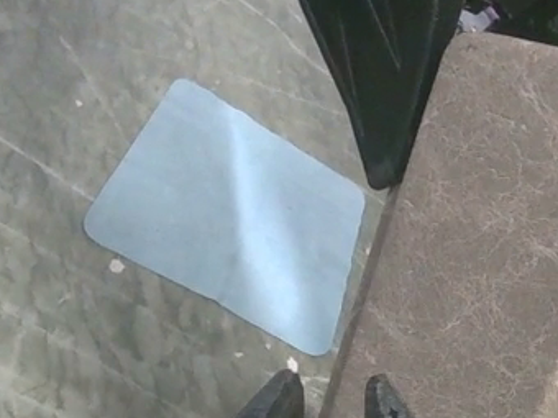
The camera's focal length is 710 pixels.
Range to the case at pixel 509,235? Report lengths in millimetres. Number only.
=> 179
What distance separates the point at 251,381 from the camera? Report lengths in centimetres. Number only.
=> 32.3
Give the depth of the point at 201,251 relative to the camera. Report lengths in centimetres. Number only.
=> 35.4
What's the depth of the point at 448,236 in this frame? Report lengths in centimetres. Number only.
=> 19.1
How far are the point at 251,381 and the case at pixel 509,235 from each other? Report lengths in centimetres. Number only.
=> 17.7
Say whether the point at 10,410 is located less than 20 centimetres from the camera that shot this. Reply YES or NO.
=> NO.
